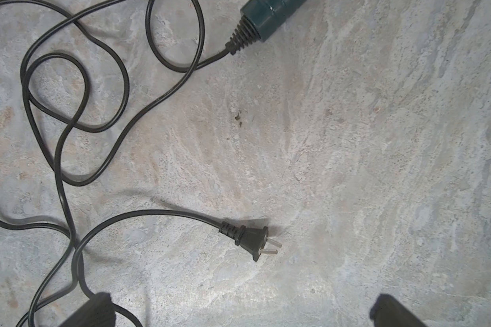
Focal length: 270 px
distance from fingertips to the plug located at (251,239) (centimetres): 15
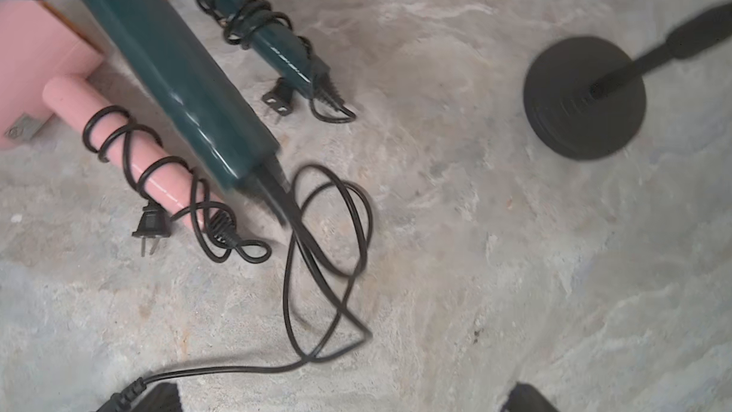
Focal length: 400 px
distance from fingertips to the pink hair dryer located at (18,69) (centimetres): 35
